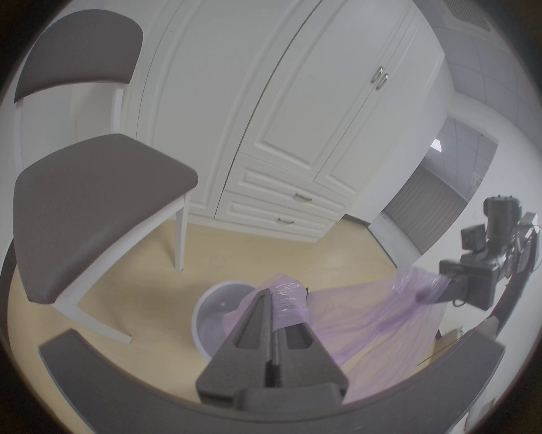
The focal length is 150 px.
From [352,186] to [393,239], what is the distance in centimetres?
312.5

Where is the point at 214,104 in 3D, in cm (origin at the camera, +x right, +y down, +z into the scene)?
(-19.3, -38.2, 40.0)

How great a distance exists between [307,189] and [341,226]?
1.205 meters

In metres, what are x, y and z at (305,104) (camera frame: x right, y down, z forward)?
(0.131, -0.428, 0.461)

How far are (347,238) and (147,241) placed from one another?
5.724 ft

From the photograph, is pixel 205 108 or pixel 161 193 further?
pixel 205 108

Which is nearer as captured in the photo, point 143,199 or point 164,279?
point 143,199

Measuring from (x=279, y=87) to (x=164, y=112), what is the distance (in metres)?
0.407

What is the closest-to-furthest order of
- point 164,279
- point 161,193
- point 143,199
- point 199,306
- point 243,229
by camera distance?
point 143,199 < point 161,193 < point 199,306 < point 164,279 < point 243,229

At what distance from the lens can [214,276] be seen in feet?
1.935

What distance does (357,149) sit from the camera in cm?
63.9

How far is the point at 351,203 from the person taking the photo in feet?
2.979

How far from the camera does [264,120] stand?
47.9cm

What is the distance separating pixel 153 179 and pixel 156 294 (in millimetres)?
446

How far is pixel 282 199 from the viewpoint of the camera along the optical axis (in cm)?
75.0

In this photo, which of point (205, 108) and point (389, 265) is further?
point (389, 265)

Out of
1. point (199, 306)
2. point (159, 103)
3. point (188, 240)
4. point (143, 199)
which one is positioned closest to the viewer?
point (143, 199)

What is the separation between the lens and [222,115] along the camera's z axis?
0.431 meters

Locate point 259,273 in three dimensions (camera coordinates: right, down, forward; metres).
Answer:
(-0.061, 0.282, 0.708)

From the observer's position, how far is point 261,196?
70.8 cm

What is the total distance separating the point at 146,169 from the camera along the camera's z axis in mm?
233

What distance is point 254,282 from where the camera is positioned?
2.176 feet

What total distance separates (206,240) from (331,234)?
1182 mm
